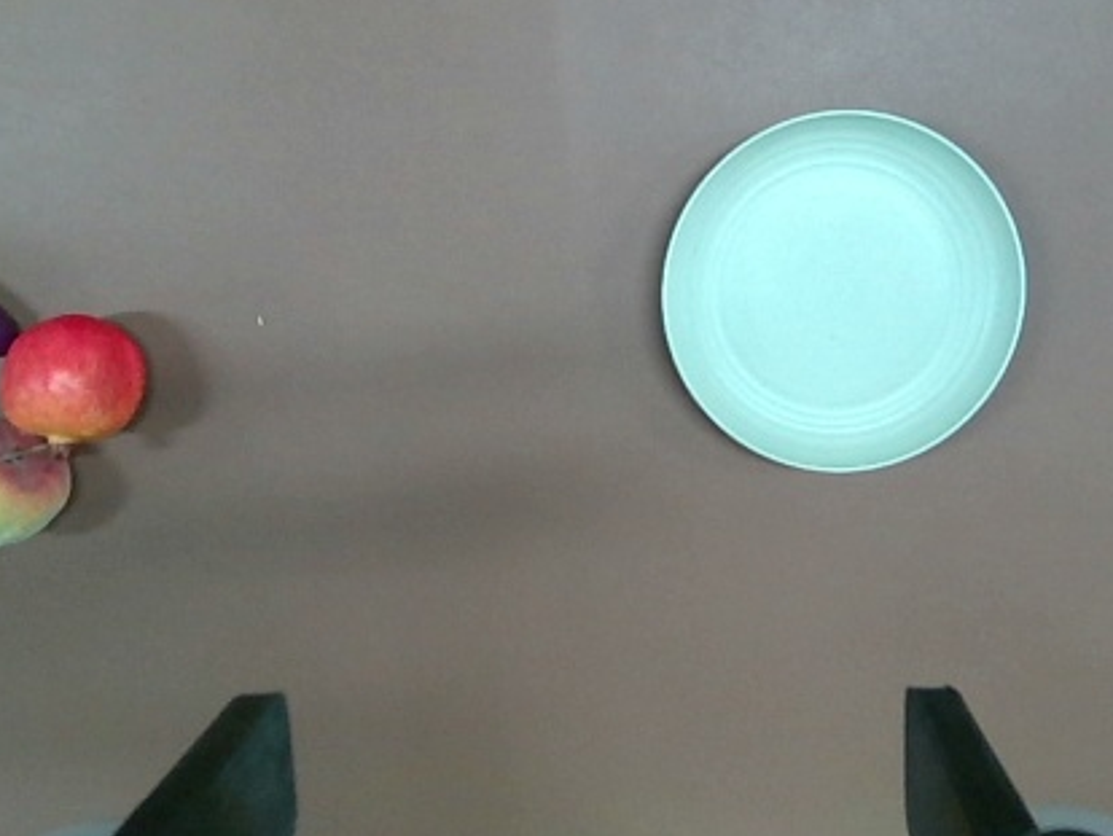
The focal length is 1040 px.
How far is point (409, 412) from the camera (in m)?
0.684
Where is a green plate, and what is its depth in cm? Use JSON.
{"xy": [842, 278], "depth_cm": 66.3}
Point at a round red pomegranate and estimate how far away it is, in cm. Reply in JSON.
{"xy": [73, 380], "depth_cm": 61.3}
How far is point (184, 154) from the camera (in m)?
0.659
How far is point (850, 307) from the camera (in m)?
0.666
